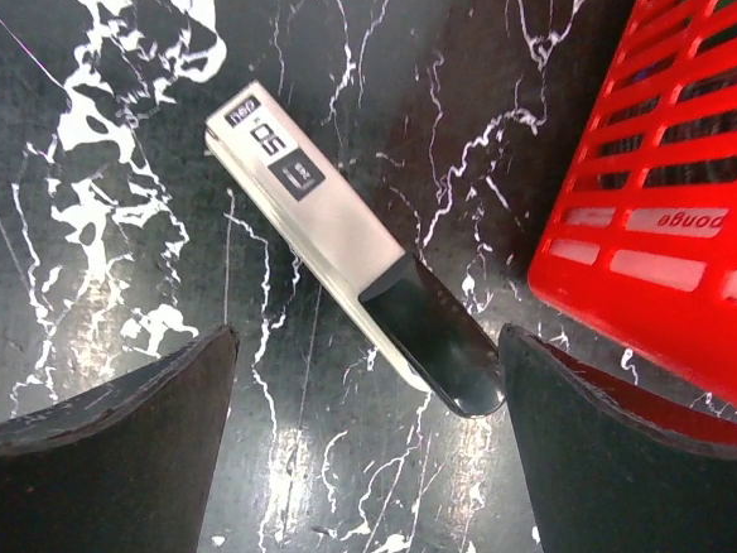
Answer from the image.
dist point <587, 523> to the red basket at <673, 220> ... 3.7 in
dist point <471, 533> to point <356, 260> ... 6.5 in
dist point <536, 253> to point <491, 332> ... 1.7 in
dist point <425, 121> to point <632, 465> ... 6.8 in
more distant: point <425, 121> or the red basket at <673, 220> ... point <425, 121>
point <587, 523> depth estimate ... 3.5 in
